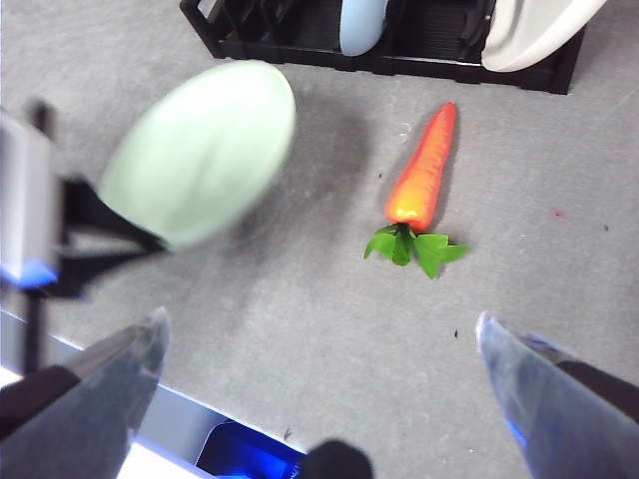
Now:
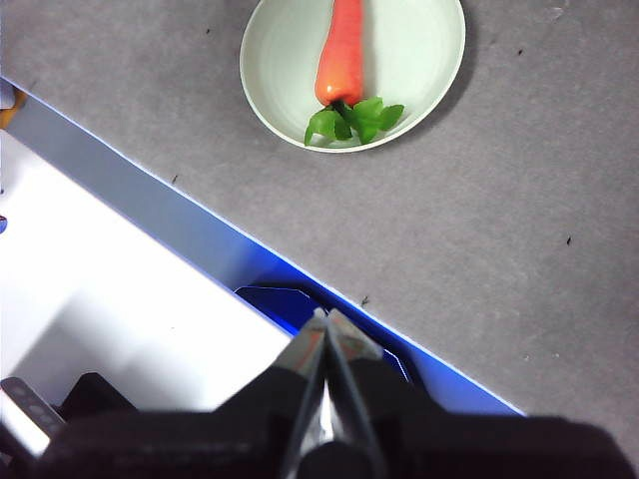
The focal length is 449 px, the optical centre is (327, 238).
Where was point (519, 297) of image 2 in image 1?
[425, 398]
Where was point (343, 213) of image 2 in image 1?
[255, 347]
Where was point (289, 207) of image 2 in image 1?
[204, 352]
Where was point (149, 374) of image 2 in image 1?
out of view
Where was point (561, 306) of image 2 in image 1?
[464, 399]
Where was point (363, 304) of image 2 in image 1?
[286, 437]
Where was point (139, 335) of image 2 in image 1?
out of view
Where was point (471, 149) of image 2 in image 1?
[356, 266]
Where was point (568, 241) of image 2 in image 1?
[455, 335]
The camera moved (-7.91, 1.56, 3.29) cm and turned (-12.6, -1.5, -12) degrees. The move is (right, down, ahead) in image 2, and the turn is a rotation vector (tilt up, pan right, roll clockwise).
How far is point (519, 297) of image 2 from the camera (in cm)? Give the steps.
Match in image 1: (425, 398)
Lens distortion: small
Without the rotation = (425, 398) rotated by (12.6, 1.5, 12) degrees = (408, 311)
Shift in x = 408 - 519 = -111 px
Pixels from centre = 408 - 327 = 81 px
Depth = (focal length × move right - pixels from centre × move ahead) / shift = (449 × (-7.91) - 81 × 3.29) / (-111) = (-3551.59 - 266.49) / (-111) = -3818.08 / (-111) = 34.4 cm
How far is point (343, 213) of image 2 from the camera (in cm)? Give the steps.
Match in image 1: (255, 347)
Lens distortion: small
Without the rotation = (255, 347) rotated by (12.6, 1.5, 12) degrees = (258, 231)
Shift in x = 258 - 343 = -85 px
Pixels from centre = 258 - 327 = -69 px
Depth = (focal length × move right - pixels from centre × move ahead) / shift = (449 × (-7.91) - (-69) × 3.29) / (-85) = (-3551.59 - (-227.01)) / (-85) = -3324.58 / (-85) = 39.1 cm
